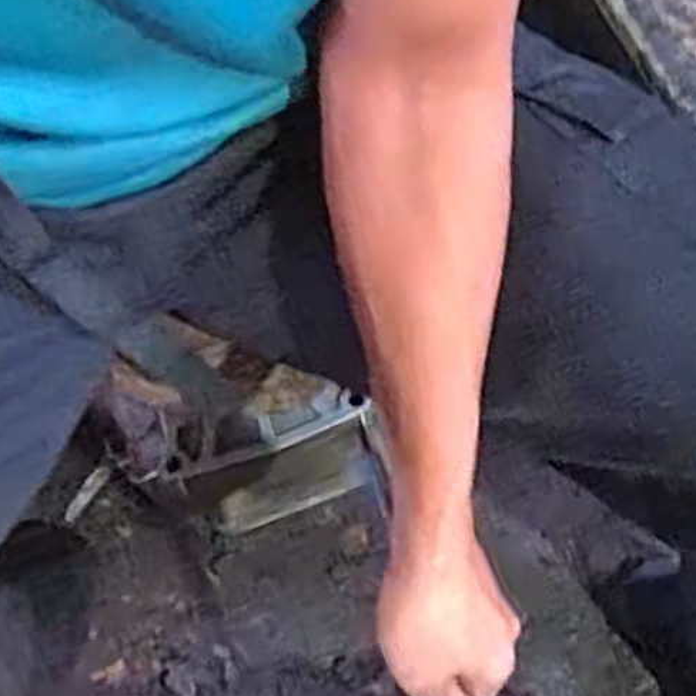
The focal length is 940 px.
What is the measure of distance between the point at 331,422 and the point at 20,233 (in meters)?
0.378

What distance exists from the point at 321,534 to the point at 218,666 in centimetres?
14.7

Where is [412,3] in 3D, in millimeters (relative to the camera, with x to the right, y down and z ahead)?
(26, -127, 354)

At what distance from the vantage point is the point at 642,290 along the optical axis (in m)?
0.416

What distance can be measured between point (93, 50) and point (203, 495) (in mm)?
566

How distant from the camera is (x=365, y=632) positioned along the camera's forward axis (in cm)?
86.7

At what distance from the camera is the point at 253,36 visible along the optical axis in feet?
1.228

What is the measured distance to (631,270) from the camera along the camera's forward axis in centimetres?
41.8

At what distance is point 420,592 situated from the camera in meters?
0.462

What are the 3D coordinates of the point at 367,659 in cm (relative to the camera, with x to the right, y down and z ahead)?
(2.1, 28.5, 85.7)

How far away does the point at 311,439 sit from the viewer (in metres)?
0.775

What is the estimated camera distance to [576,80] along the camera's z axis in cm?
44.0

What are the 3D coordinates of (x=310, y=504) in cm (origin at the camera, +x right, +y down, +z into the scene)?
(-3.0, 14.7, 89.4)

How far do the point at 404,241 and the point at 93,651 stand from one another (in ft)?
2.037

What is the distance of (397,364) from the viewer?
1.432 feet

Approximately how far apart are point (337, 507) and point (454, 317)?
50.8cm

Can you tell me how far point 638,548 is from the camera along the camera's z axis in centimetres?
83.2
